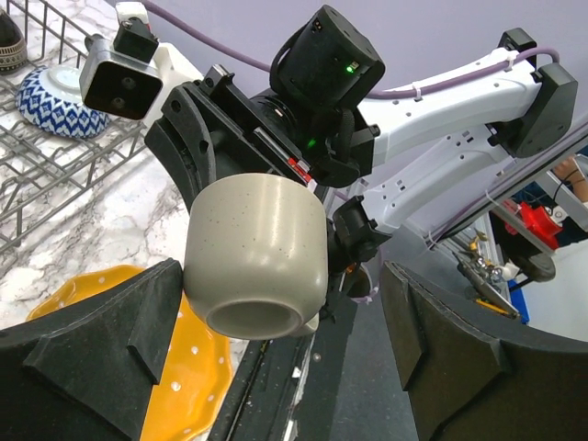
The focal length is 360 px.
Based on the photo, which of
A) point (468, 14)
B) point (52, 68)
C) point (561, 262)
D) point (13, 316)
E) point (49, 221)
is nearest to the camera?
point (13, 316)

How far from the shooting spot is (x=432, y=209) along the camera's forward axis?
2.828 ft

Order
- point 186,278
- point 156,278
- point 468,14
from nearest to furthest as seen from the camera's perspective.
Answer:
1. point 156,278
2. point 186,278
3. point 468,14

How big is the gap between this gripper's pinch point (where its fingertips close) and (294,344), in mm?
405

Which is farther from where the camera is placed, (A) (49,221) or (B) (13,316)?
(A) (49,221)

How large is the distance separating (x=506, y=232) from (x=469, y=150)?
113.8 centimetres

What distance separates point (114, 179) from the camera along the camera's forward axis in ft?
1.685

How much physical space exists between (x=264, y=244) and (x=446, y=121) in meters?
0.306

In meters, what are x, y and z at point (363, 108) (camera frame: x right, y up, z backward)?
(0.065, 0.114, -0.353)

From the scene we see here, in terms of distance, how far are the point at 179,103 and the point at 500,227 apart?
1.461 metres

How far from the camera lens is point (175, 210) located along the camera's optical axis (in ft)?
1.779

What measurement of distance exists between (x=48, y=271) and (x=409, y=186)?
458 millimetres

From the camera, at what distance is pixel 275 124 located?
0.864ft

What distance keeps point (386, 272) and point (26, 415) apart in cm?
11.4

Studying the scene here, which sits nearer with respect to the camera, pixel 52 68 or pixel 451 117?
pixel 451 117

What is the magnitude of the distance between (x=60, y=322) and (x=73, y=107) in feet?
1.647

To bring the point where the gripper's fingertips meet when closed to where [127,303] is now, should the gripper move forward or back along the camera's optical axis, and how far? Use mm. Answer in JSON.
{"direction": "back", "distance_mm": 50}

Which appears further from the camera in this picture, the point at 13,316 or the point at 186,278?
the point at 13,316

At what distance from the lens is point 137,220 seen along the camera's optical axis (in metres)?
0.497

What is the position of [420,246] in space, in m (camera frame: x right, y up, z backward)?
(0.295, -0.052, -0.863)

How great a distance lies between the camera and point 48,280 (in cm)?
39.5

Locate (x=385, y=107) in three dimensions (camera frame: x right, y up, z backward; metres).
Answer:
(0.087, 0.117, -0.355)

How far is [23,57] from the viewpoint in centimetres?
52.1

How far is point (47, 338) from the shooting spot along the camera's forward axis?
70 millimetres

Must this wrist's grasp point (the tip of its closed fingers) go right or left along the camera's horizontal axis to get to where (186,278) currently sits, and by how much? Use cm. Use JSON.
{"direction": "left", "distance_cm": 3.7}

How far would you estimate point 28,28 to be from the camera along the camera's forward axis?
58.7 centimetres

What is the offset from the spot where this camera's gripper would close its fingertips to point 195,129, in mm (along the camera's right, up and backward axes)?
(-54, 76, -66)
